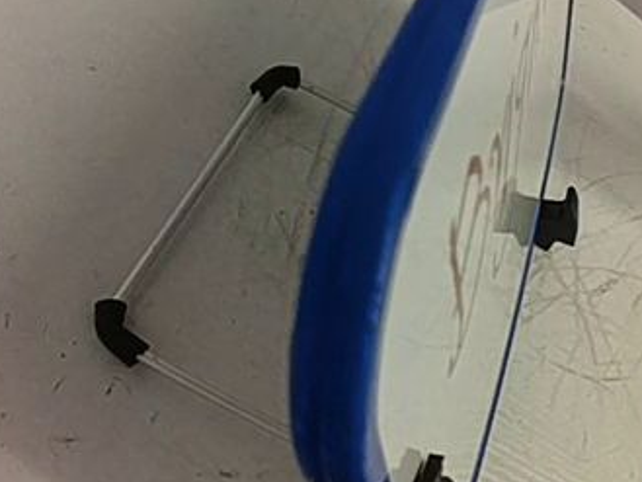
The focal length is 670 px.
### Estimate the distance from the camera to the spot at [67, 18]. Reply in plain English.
Its depth is about 28.9 cm.

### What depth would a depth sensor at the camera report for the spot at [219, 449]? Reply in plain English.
Around 22.9 cm.

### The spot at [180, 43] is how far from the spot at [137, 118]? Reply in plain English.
Just about 5.1 cm.

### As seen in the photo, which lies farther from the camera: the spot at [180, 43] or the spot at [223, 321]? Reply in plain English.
I think the spot at [180, 43].

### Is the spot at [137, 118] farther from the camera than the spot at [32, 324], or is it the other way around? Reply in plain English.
The spot at [137, 118] is more distant.

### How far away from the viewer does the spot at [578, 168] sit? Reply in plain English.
36.8 cm, roughly.

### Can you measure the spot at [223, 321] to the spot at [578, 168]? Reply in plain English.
23.2 cm

